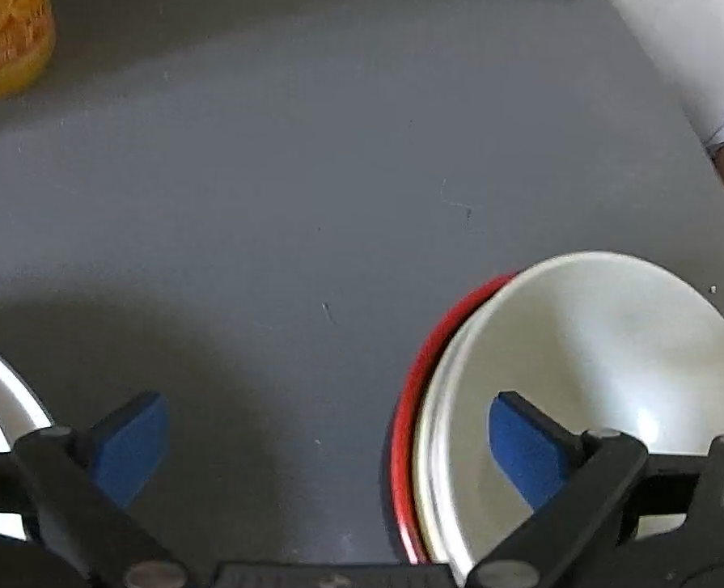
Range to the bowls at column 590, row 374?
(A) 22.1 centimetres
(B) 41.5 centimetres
(A) 22.1 centimetres
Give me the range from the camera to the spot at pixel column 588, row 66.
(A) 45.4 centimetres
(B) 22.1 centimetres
(A) 45.4 centimetres
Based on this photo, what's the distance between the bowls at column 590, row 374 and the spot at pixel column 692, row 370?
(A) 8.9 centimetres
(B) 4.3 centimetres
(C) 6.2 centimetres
(B) 4.3 centimetres
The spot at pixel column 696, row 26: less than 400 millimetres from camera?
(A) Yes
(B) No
(B) No
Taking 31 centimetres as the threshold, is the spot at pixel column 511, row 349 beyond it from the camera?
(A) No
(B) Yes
(A) No
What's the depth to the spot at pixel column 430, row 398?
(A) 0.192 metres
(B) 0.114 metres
(A) 0.192 metres
